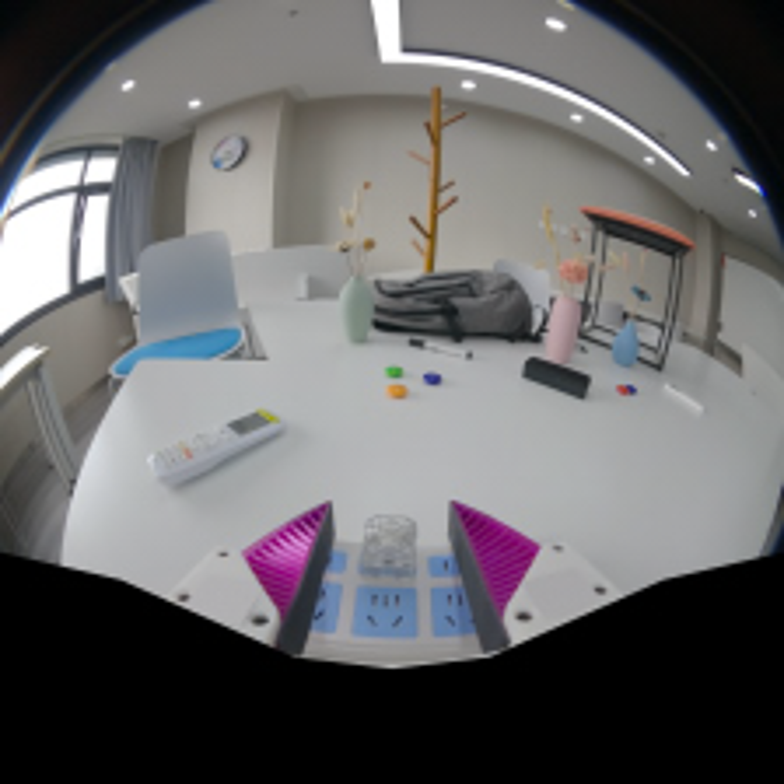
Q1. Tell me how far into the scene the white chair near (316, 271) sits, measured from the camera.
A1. 151.3 centimetres

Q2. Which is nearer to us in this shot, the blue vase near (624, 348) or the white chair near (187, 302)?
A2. The blue vase

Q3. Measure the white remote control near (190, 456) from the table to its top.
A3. 2.9 centimetres

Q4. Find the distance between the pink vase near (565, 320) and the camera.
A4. 60.6 centimetres

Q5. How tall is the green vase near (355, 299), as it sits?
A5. 14.1 centimetres

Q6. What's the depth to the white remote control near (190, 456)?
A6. 25.5 centimetres

